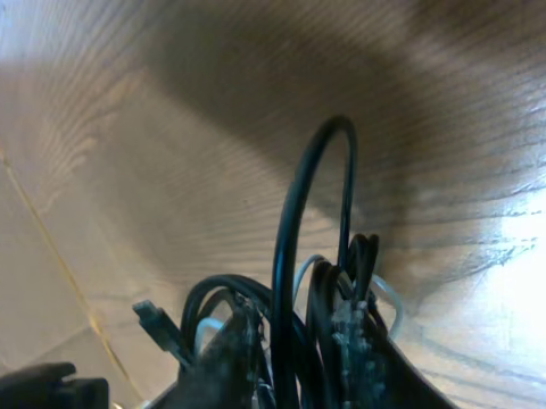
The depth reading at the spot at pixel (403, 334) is eight inches.
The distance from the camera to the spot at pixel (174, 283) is sixteen inches.
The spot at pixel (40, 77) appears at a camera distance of eighteen inches.
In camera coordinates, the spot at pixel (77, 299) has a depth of thirty-two inches.
